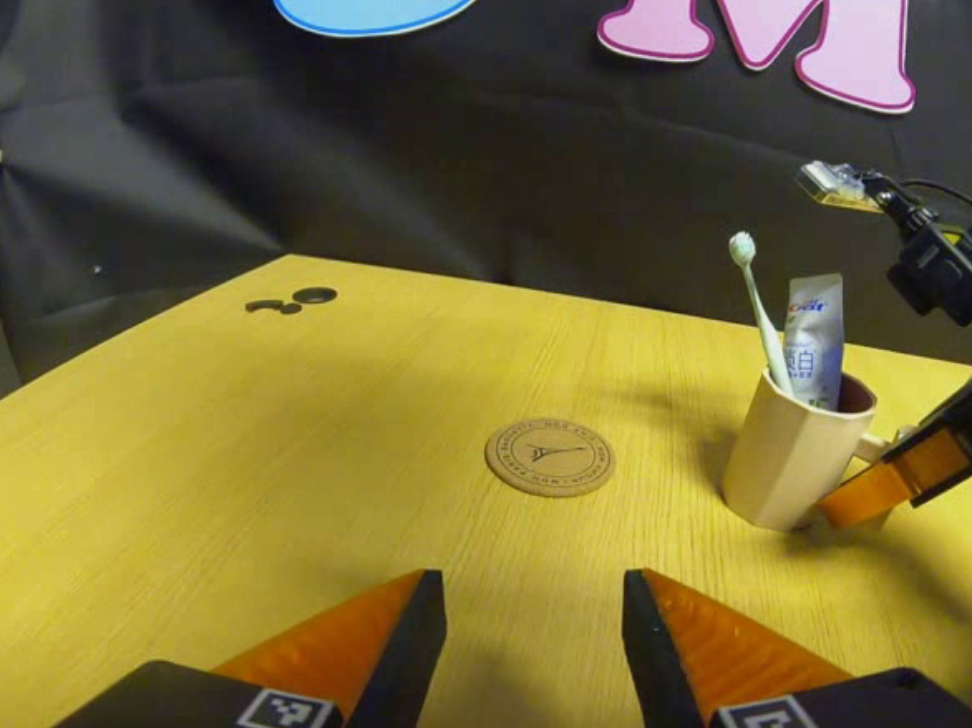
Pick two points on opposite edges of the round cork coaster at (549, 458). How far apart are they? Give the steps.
Actual size ≈ 9.0 cm
Edges: (486, 458), (614, 458)
Apparent size = 614 − 486 = 128 px
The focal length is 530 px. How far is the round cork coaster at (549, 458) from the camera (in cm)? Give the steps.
Distance = focal length × actual size ÷ apparent size = 530 × 9.0 ÷ 128 = 37.3 cm
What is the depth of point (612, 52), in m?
0.456
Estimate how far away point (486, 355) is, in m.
0.504
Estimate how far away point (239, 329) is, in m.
0.489
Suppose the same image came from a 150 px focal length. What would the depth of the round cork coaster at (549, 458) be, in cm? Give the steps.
Distance = focal length × actual size ÷ apparent size = 150 × 9.0 ÷ 128 = 10.5 cm
